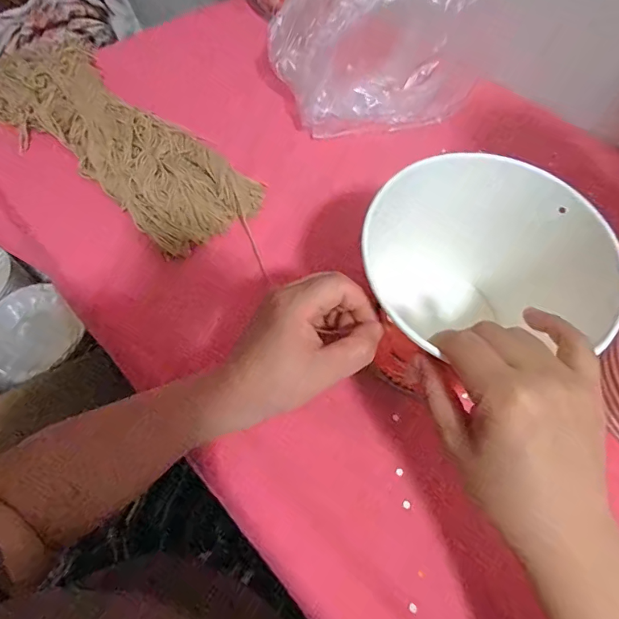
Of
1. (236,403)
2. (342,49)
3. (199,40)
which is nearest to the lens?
(236,403)

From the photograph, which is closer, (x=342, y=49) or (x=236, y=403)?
(x=236, y=403)

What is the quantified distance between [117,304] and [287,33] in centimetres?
36.9

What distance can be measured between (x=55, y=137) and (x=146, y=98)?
0.823 feet

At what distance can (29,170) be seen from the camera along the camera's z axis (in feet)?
1.59

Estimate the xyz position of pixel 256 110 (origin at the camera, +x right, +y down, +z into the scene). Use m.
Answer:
(-0.095, -0.348, 0.735)

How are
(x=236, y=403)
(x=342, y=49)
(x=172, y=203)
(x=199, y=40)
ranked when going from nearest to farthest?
(x=236, y=403)
(x=172, y=203)
(x=342, y=49)
(x=199, y=40)

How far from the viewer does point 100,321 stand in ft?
1.33

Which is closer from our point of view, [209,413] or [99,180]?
[209,413]

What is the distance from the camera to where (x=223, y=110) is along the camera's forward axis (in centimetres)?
72.5

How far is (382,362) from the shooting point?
1.185ft

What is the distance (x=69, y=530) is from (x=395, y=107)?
0.54 m

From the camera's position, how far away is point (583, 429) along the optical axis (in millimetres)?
226

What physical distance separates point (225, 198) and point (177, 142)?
8.4 cm

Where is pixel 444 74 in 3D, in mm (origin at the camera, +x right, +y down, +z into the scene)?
(168, -299, 553)

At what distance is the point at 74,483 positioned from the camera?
0.30 metres

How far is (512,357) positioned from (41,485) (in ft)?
1.01

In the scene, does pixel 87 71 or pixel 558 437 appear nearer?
pixel 558 437

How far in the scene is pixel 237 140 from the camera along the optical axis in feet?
2.48

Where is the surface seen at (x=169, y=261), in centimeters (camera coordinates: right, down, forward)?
(-13.8, -4.8, 41.4)

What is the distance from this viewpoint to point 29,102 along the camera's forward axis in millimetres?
457

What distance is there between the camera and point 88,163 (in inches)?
17.57

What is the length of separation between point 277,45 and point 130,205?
0.27 metres
